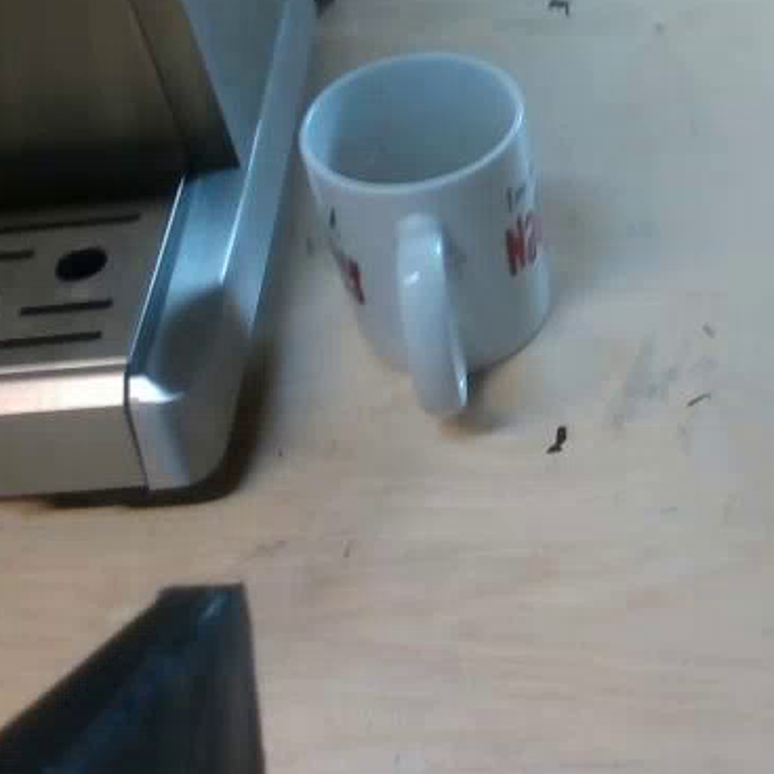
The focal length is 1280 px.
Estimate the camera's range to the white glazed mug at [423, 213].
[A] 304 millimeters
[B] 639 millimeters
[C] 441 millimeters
C

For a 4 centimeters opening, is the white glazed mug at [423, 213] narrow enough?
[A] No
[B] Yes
A

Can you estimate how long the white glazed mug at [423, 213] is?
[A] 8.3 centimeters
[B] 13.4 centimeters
B

